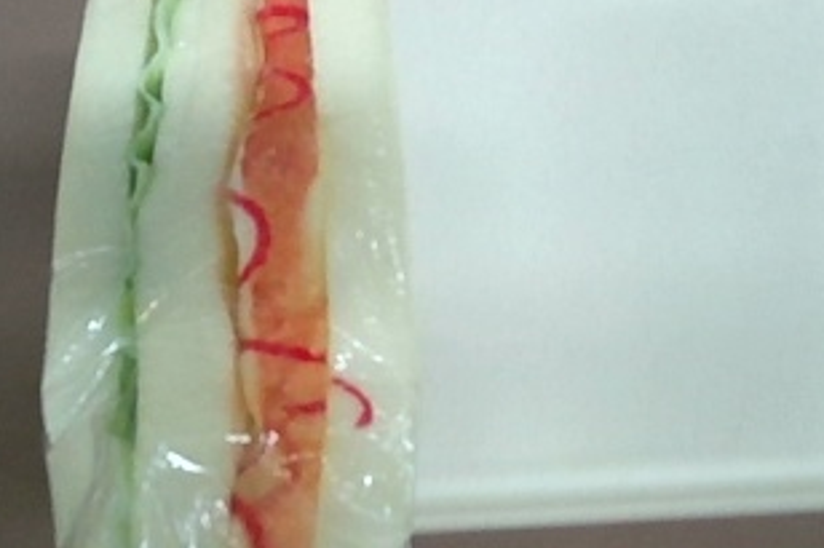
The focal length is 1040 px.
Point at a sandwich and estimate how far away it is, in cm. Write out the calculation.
Position in the image: (231, 354)
Edge pixels: (45, 377), (410, 344)
Span in the image = sqrt((410 - 45)^2 + (377 - 344)^2) = 366 px
Actual span ≈ 4.9 cm
Distance = focal length * actual span / span in the image = 1040 * 4.9 / 366 = 13.9 cm
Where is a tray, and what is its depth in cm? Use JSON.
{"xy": [801, 86], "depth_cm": 34.8}
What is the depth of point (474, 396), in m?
0.361
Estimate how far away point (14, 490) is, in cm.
36.4
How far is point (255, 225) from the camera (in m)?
0.143
